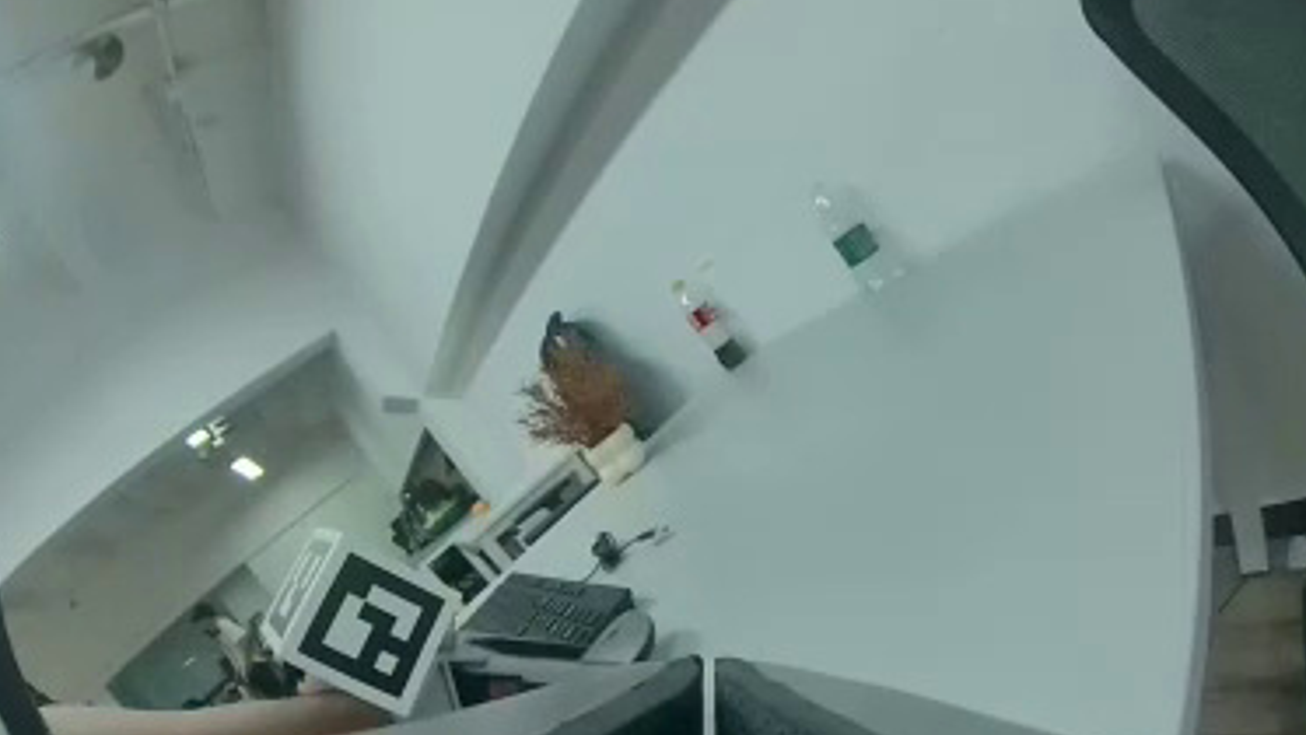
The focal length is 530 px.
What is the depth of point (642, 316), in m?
1.45
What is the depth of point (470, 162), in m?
1.24
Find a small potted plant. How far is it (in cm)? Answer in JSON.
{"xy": [579, 404], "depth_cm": 89.2}
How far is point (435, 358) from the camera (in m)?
2.36
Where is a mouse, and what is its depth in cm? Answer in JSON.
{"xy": [624, 642], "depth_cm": 35.2}
